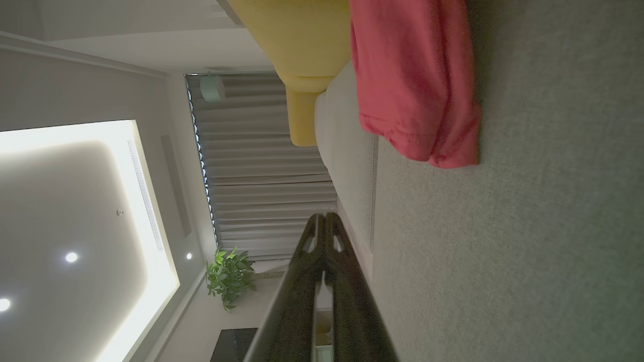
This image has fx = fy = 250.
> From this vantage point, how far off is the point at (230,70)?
320 cm.
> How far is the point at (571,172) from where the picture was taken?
10 cm.
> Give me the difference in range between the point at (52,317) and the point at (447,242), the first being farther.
166 cm.
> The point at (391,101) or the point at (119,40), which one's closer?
The point at (391,101).
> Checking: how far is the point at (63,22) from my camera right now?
145 cm.
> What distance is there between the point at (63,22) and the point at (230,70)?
188 cm.
